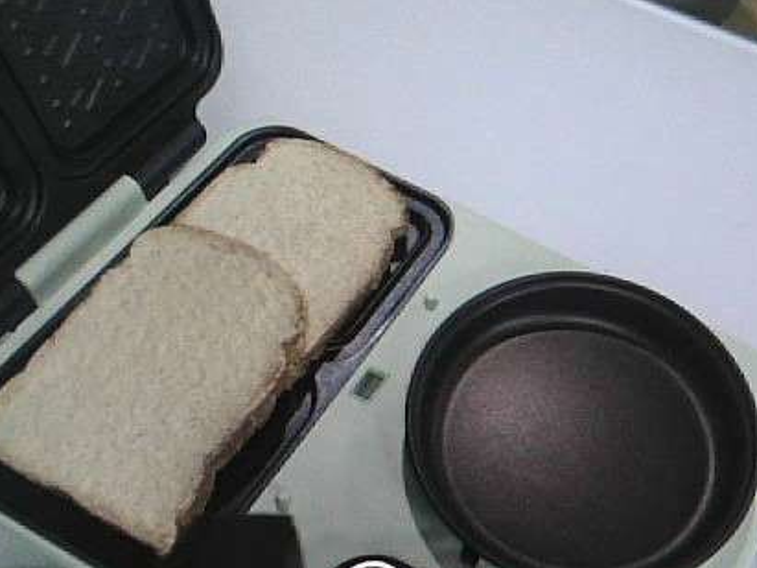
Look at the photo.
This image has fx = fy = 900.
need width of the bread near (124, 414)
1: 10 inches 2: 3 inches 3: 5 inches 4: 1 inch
3

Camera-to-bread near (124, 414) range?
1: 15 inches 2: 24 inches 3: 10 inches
1

